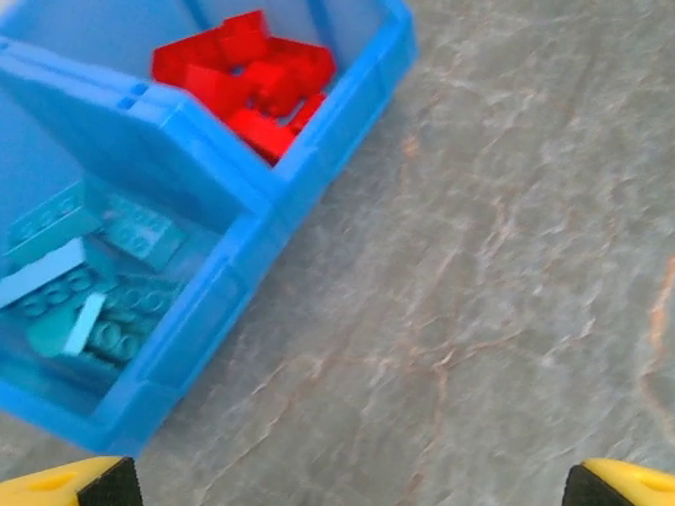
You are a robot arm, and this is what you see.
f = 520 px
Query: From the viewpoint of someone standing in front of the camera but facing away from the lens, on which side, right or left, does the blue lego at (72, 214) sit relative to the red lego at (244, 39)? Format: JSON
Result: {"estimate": "left"}
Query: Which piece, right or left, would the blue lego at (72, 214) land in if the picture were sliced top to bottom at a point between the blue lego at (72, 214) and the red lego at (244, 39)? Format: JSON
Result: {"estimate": "left"}
